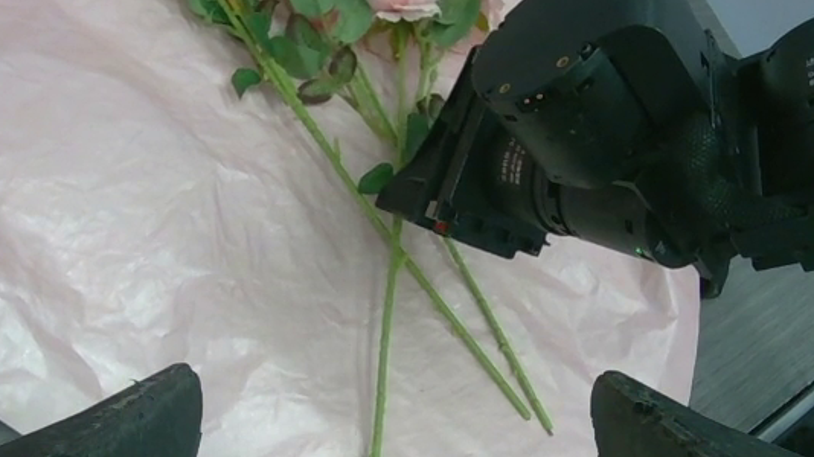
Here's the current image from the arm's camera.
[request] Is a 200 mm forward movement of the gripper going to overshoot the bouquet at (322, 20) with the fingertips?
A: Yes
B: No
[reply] B: No
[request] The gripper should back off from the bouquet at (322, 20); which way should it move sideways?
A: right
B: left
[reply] A: right
